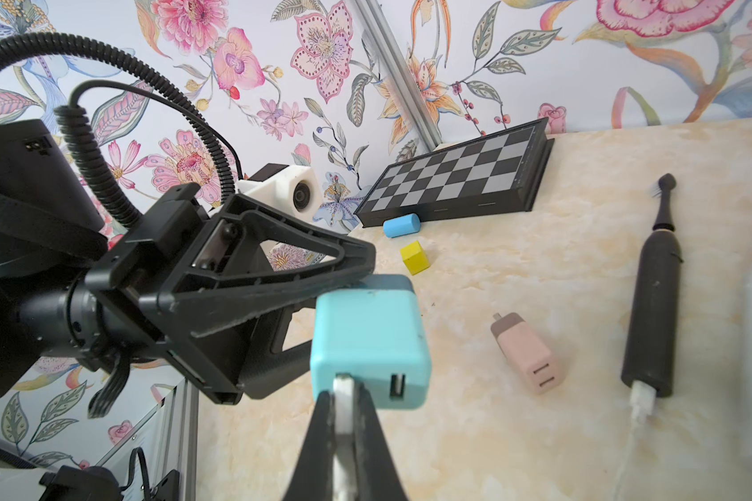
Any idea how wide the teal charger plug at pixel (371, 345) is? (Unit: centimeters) Approximately 3.6 cm.
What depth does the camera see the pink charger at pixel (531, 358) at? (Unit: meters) Approximately 0.226 m.
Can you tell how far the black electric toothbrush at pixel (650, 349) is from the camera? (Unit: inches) Approximately 8.0 in.
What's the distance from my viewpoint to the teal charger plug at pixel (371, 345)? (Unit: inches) Approximately 3.6 in.
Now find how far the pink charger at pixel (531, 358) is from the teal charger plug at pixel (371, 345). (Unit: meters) Approximately 0.198 m.
